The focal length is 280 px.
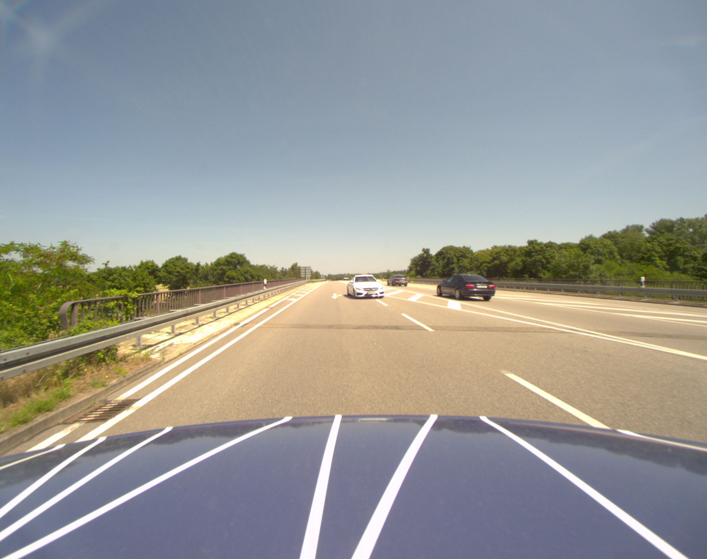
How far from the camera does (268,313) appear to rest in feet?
40.0

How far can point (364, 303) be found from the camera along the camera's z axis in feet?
51.0

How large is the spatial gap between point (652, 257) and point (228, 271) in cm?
8481

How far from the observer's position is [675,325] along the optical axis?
9188 mm

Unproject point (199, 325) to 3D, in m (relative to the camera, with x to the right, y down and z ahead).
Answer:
(-5.04, 1.50, 8.93)

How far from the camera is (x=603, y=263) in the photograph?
52.8 meters

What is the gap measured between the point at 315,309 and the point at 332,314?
180cm

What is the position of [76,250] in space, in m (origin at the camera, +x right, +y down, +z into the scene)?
(-8.83, -0.92, 8.44)

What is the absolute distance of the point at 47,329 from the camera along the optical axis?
579 centimetres

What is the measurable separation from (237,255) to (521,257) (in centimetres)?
6396

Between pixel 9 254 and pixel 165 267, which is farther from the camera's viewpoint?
pixel 165 267

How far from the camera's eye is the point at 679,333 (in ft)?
26.2

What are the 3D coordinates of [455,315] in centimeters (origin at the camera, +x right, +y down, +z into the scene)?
(372, 132, 1077)

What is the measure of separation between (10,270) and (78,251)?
1.52 m

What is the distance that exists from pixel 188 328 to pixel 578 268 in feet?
182

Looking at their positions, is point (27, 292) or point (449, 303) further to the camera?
point (449, 303)

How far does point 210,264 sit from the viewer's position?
69.6 meters

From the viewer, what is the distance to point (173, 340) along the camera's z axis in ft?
22.1

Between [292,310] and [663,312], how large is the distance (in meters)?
15.7

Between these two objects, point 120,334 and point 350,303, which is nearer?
point 120,334

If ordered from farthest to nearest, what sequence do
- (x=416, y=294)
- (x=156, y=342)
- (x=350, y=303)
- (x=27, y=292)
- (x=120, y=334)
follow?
(x=416, y=294) → (x=350, y=303) → (x=27, y=292) → (x=156, y=342) → (x=120, y=334)

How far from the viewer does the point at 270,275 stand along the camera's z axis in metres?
65.1

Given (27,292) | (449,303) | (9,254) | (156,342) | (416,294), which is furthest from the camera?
(416,294)
